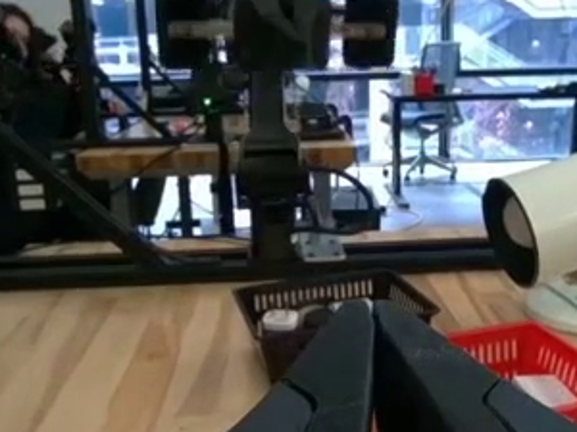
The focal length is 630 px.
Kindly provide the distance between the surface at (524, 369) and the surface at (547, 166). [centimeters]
Looks like 20.8 cm.

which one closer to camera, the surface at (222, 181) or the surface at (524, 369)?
The nearer one is the surface at (524, 369).

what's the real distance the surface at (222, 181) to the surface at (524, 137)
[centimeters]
Around 316.9 cm.

